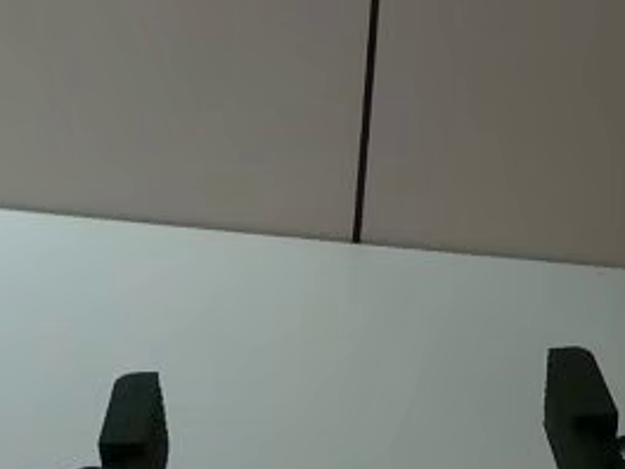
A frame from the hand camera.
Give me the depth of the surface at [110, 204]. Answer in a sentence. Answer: I'd estimate 590 mm.
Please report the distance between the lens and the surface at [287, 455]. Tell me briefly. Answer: Around 445 mm.
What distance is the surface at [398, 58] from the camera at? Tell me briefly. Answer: 513 mm or so.
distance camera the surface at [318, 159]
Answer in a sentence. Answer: The surface at [318, 159] sits about 556 mm away.
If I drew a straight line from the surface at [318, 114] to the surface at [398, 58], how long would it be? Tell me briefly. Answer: Roughly 59 mm.
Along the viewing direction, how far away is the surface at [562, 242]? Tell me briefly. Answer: 570 mm.
